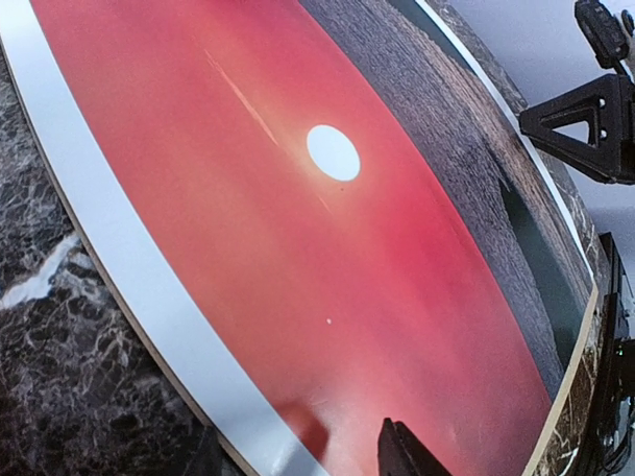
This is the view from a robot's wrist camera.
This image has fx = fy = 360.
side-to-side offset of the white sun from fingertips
Right 15mm
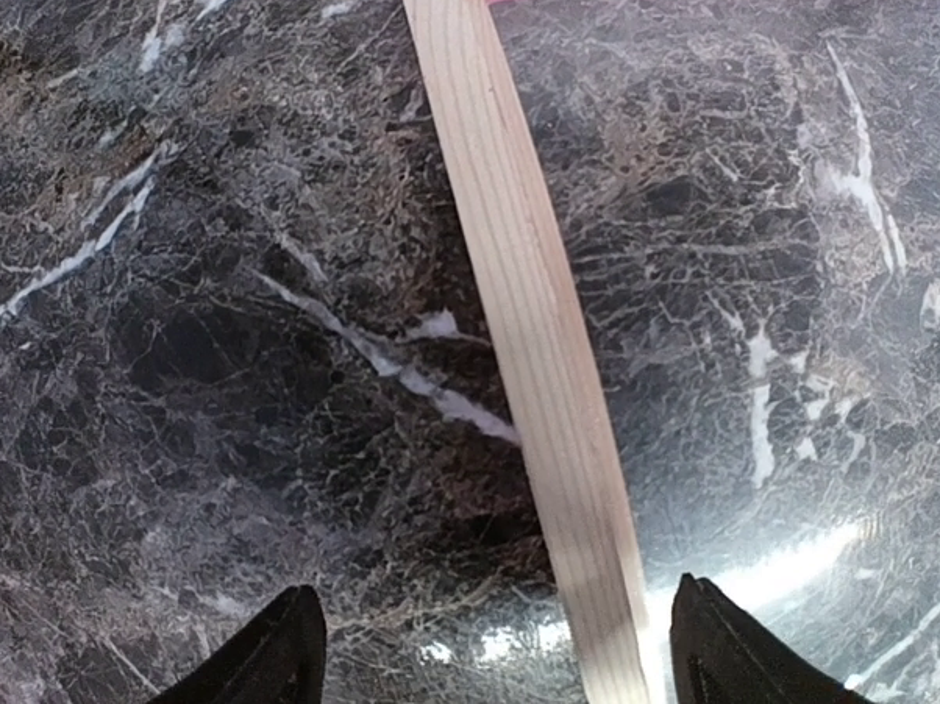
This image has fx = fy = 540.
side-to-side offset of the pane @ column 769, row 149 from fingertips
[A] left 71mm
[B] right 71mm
B
